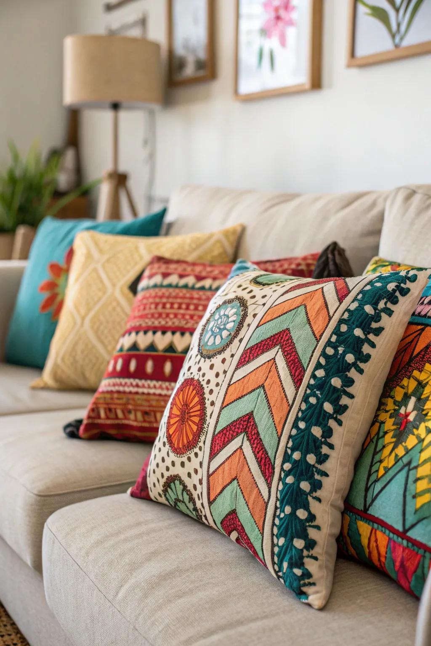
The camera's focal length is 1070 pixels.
The estimated length of the teal throw pillow near (55, 282) is 0.56 m.
Between the multicolored geometric pillow near (280, 414) and the yellow textured pillow near (113, 297), the greater distance from the camera belongs to the yellow textured pillow.
Between the yellow textured pillow near (113, 297) and the teal throw pillow near (55, 282), the distance is 0.30 m.
